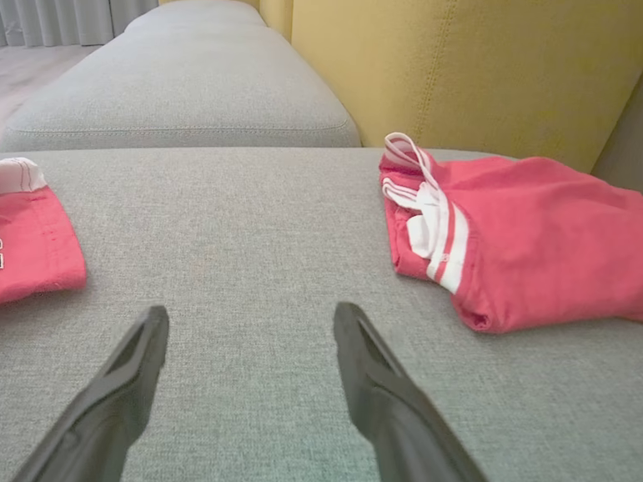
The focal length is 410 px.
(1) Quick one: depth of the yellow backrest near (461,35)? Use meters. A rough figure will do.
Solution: 0.55 meters
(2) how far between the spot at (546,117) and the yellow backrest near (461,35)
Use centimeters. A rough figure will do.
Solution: 17 centimeters
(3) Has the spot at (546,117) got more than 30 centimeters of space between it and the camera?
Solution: yep
